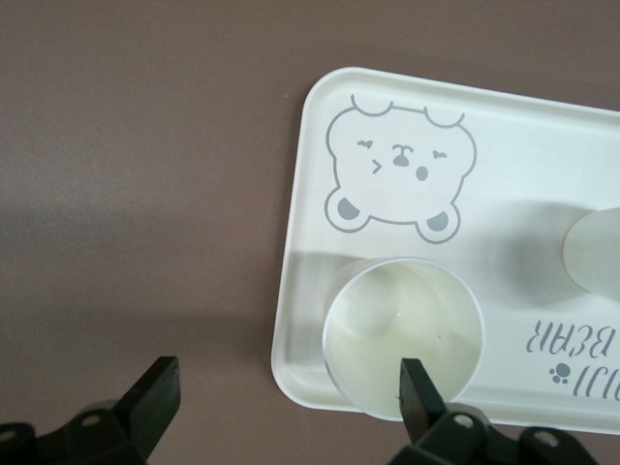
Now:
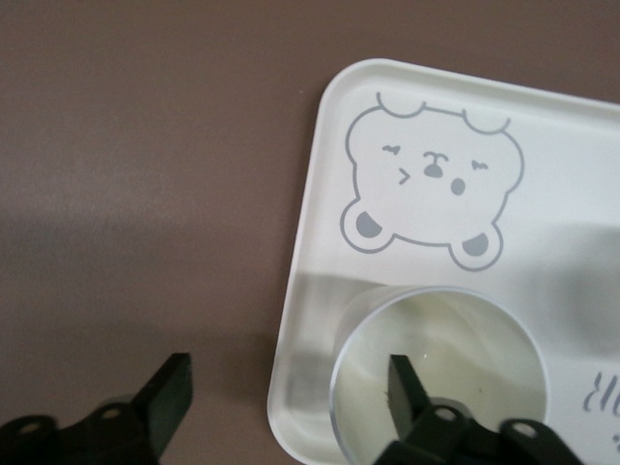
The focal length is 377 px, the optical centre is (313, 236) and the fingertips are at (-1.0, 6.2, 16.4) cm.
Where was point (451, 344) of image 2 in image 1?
[417, 302]
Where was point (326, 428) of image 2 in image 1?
[322, 377]
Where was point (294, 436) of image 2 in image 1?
[295, 386]
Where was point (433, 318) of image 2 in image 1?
[403, 283]
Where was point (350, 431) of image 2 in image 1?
[342, 376]
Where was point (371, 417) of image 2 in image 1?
[356, 364]
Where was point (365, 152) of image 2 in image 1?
[343, 147]
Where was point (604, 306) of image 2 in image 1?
[542, 267]
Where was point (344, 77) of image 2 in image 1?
[323, 83]
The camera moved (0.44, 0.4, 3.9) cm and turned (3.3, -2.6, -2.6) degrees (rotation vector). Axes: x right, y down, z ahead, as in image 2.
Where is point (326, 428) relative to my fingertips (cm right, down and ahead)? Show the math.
In image 1: (322, 377)
Lens distortion: small
Corrected for the turn = (322, 377) rotated by (-3.3, 2.6, 2.6) degrees = (332, 403)
Parallax in y = 403 - 428 = -25 px
Pixels from centre = 403 - 236 = 167 px
Depth = (focal length * move down - pixels from centre * move ahead) / parallax = (377 * 0.4 - 167 * 3.9) / (-25) = (150.8 - 651.3) / (-25) = -500.5 / (-25) = 20.0 cm
Right of the camera = (x - centre x) * depth / focal length = (326 - 313) * 20.0 / 377 = 0.7 cm
Down from the camera = (y - centre y) * depth / focal length = (428 - 236) * 20.0 / 377 = 10.2 cm
From the fingertips = (right, down, depth) - fingertips = (0.7, 10.2, 20.0) - (-1.0, 6.2, 16.4) = (1.7, 4.0, 3.6) cm
Would the fingertips close on that exact spot? no
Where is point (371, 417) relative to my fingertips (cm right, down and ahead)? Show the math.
In image 1: (356, 364)
Lens distortion: small
Corrected for the turn = (356, 364) rotated by (-3.3, 2.6, 2.6) degrees = (368, 392)
Parallax in y = 392 - 417 = -25 px
Pixels from centre = 392 - 236 = 156 px
Depth = (focal length * move down - pixels from centre * move ahead) / parallax = (377 * 0.4 - 156 * 3.9) / (-25) = (150.8 - 608.4) / (-25) = -457.6 / (-25) = 18.3 cm
Right of the camera = (x - centre x) * depth / focal length = (371 - 313) * 18.3 / 377 = 2.8 cm
Down from the camera = (y - centre y) * depth / focal length = (417 - 236) * 18.3 / 377 = 8.8 cm
From the fingertips = (right, down, depth) - fingertips = (2.8, 8.8, 18.3) - (-1.0, 6.2, 16.4) = (3.8, 2.6, 1.9) cm
Would the fingertips close on that exact spot? no
